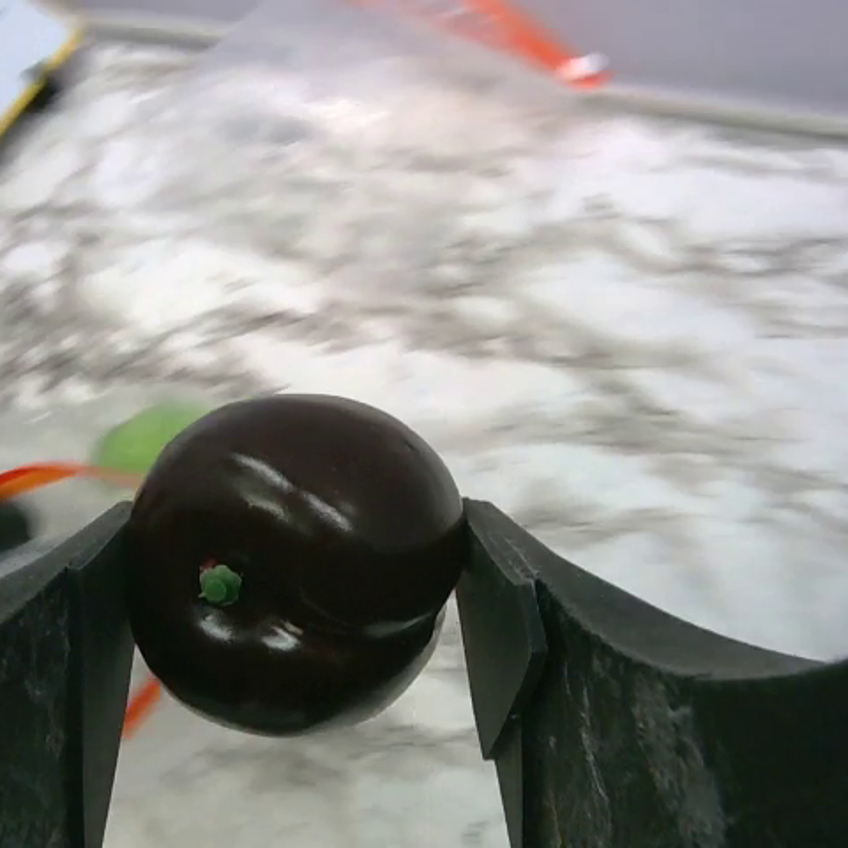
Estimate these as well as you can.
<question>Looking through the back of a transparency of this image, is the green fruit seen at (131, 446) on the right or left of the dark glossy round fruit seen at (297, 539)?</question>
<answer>right</answer>
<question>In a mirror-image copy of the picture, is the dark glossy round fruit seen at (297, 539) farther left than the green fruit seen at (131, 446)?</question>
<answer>yes</answer>
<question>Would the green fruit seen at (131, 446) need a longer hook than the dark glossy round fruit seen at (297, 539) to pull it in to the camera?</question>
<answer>yes</answer>
